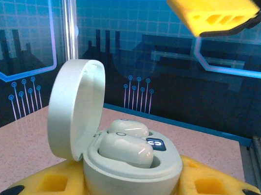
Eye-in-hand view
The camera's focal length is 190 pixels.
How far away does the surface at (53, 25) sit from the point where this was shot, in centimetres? The surface at (53, 25) sits about 70.8 cm away.
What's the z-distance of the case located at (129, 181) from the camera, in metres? Close to 0.057 m.
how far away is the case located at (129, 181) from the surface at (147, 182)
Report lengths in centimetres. roughly 0.5 cm
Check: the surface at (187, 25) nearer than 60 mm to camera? nope
